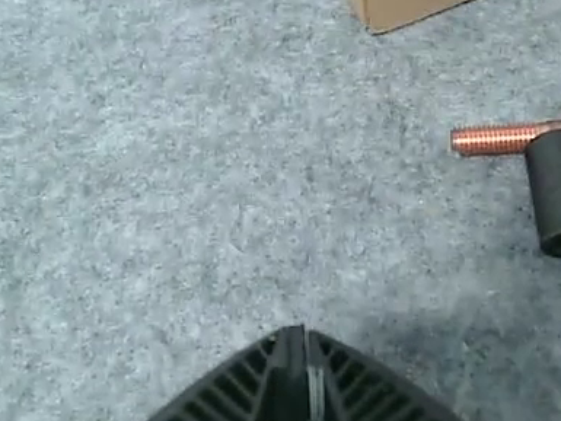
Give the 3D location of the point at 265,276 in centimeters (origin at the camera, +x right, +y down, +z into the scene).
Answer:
(-0.4, 1.8, 17.7)

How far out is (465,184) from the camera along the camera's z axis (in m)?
0.179

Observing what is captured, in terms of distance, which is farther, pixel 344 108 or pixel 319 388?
pixel 344 108

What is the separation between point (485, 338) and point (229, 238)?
0.241ft

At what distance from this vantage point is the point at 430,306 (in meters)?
0.166

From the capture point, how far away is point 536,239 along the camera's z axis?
0.168 metres

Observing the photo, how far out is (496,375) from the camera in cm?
15.5

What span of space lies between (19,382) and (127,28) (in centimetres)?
11.8

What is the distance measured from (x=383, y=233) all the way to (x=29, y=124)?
4.57 inches

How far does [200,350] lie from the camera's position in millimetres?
171

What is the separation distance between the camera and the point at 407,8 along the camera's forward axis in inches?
7.94

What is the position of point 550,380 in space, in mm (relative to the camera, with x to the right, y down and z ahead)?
(64, 40, 152)

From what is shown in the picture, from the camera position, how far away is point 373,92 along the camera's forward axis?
199 millimetres

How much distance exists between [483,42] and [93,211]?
4.97 inches

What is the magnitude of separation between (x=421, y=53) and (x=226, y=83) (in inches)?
2.41

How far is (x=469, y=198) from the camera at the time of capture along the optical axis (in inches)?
6.98

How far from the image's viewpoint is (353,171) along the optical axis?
0.188 m

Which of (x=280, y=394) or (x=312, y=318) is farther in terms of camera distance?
(x=312, y=318)

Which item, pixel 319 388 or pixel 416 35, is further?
pixel 416 35

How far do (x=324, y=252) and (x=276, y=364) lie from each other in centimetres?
6.7

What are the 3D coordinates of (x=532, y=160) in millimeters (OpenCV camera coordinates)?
(67, -13, 171)
